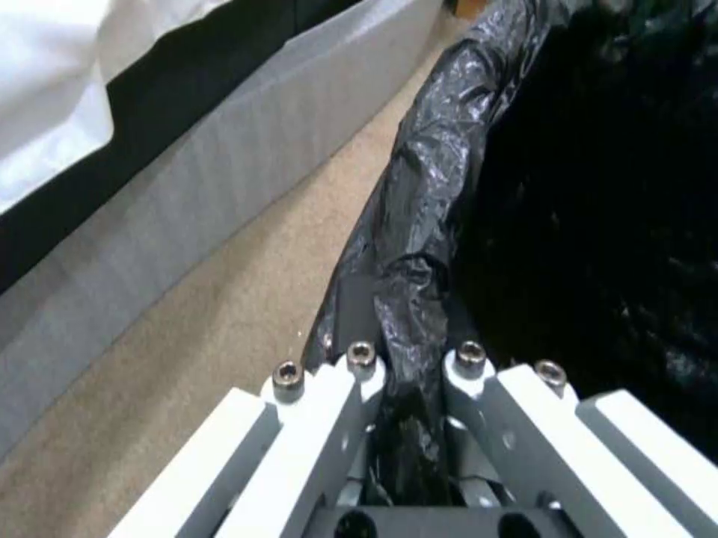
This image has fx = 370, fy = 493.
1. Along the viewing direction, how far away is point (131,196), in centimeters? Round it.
40 cm.
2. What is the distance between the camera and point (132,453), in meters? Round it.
0.41 m.
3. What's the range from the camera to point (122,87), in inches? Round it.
12 in.
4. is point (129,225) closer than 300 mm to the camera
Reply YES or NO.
NO.
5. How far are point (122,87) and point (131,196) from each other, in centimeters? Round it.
12 cm.
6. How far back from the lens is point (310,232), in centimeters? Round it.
60 cm.
